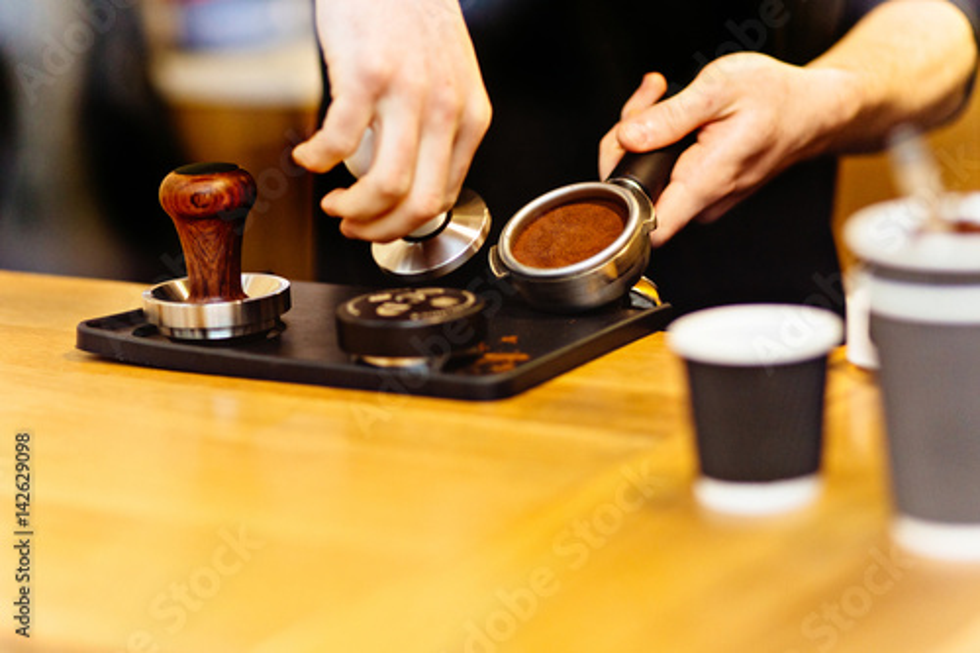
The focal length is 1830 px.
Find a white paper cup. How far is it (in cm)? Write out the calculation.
Pixel: (757, 402)
Edges: (757, 304), (757, 512)
Apparent span = 512 - 304 = 208 px
Actual span ~ 6.5 cm
Depth = focal length * actual span / apparent span = 1830 * 6.5 / 208 = 57.2 cm
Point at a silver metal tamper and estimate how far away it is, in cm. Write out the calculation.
Pixel: (432, 236)
Edges: (345, 163), (465, 261)
Apparent span = sqrt((465 - 345)**2 + (261 - 163)**2) = 155 px
Actual span ~ 6.8 cm
Depth = focal length * actual span / apparent span = 1830 * 6.8 / 155 = 80.3 cm
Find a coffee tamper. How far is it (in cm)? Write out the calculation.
Pixel: (214, 259)
Edges: (204, 163), (220, 340)
Apparent span = sqrt((220 - 204)**2 + (340 - 163)**2) = 178 px
Actual span ~ 7.2 cm
Depth = focal length * actual span / apparent span = 1830 * 7.2 / 178 = 74.0 cm
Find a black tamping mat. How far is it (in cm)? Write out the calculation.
Pixel: (330, 365)
Edges: (83, 348), (665, 324)
Apparent span = sqrt((665 - 83)**2 + (348 - 324)**2) = 582 px
Actual span ~ 23.2 cm
Depth = focal length * actual span / apparent span = 1830 * 23.2 / 582 = 72.9 cm
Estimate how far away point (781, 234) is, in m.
1.017
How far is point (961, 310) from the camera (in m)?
0.529
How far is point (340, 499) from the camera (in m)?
0.595
